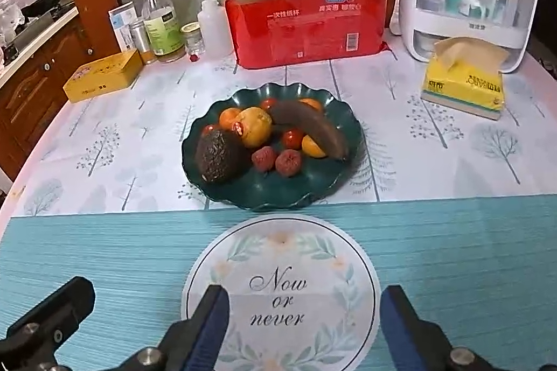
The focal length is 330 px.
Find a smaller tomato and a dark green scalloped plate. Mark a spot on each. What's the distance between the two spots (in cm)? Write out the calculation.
Smaller tomato: at (292, 140), depth ≈ 41.8 cm
Dark green scalloped plate: at (256, 191), depth ≈ 39.8 cm
Difference in the image plane ≈ 8.0 cm
Depth difference = 41.8 - 39.8 = 2.0 cm
Straight-line distance = √(difference in the image plane² + depth difference²) = √(8.0² + 2.0²) = 8.2 cm
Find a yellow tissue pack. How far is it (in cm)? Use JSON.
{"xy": [462, 77], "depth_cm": 44.5}
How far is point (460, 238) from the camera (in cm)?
34.5
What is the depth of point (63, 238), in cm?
38.0
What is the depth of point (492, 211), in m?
0.361
